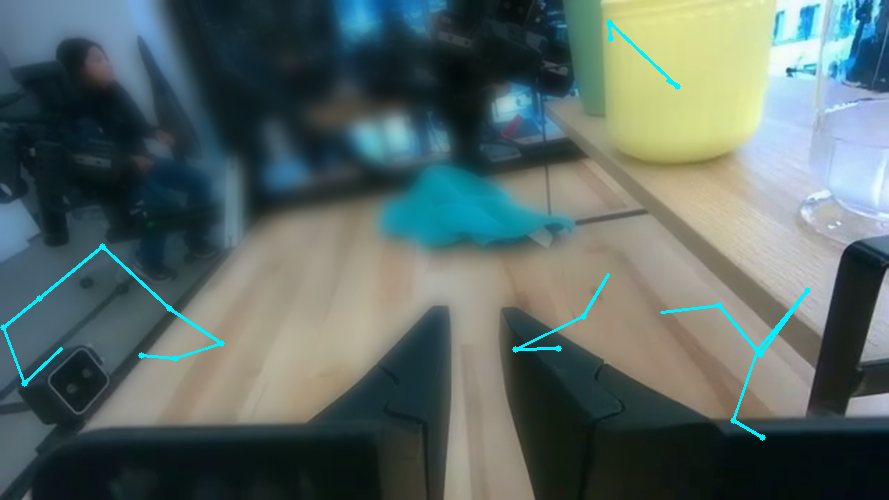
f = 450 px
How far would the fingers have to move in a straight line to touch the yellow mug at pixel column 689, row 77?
~19.6 cm
